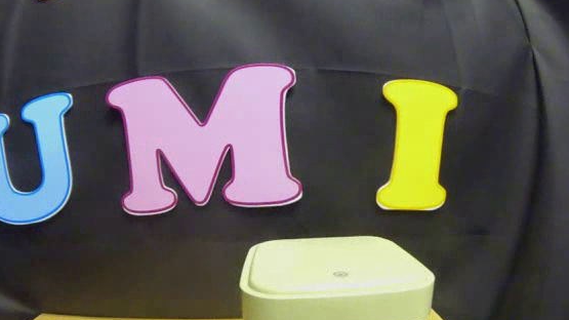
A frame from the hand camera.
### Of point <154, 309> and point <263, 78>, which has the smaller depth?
point <263, 78>

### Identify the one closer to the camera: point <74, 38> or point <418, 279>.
point <418, 279>

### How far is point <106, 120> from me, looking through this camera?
56.8 cm

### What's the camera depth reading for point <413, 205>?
63.4 cm

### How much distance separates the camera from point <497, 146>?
62.1 cm

